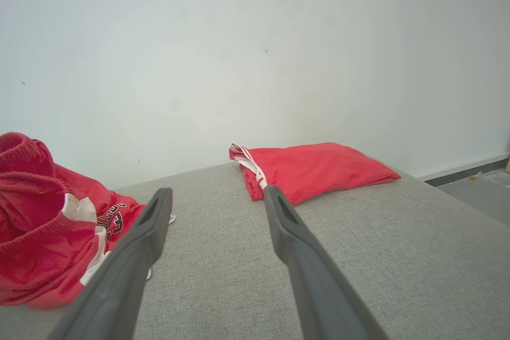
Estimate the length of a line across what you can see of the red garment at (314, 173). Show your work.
Real size ≈ 22.1 cm
Endpoints: (243, 174), (395, 172)
Size in the image = √((395 - 243)² + (174 - 172)²) = 152 px
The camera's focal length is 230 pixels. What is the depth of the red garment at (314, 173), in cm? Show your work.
Distance = focal length × real size / size in the image = 230 × 22.1 / 152 = 33.4 cm
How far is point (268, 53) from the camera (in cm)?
55.3
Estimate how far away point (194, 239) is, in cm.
27.9
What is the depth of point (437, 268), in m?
0.20
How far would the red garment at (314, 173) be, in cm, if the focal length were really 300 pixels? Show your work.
Distance = focal length × real size / size in the image = 300 × 22.1 / 152 = 43.6 cm
